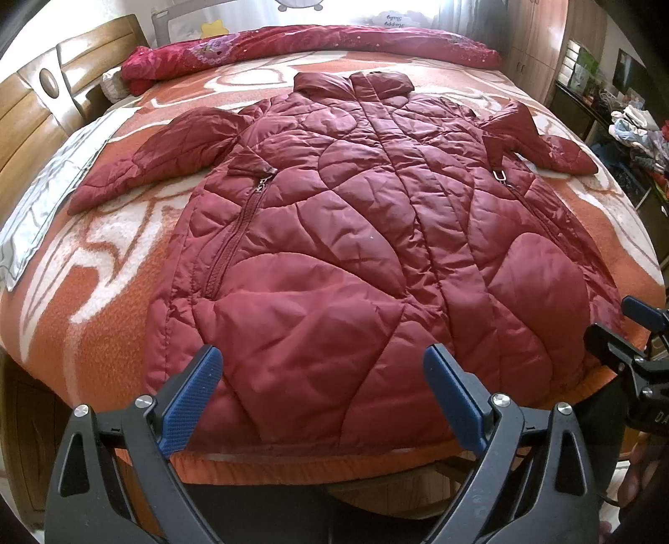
How much distance separates the camera from the spot at (507, 396)? I need it in centimetres. Roughly is fine. Answer in JSON. -> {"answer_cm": 6}
please estimate depth for the spot at (215, 249)
I need it in centimetres. Roughly is fine. Answer in JSON. -> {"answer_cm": 21}
Of the two, the spot at (444, 186) and the spot at (164, 353), which one is farther back? Answer in JSON. -> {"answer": "spot at (444, 186)"}
